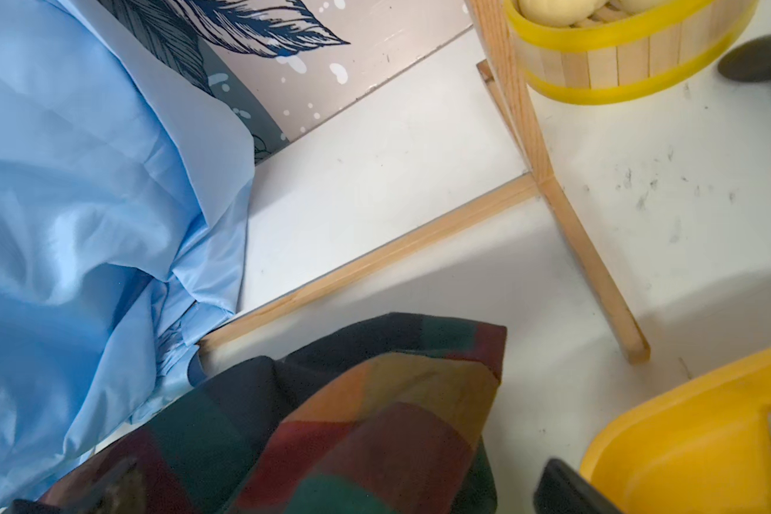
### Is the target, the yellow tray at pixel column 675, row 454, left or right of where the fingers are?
right

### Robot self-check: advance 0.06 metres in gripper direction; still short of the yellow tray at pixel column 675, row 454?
yes

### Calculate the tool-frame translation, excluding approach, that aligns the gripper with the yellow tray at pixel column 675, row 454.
right by 0.177 metres and down by 0.094 metres

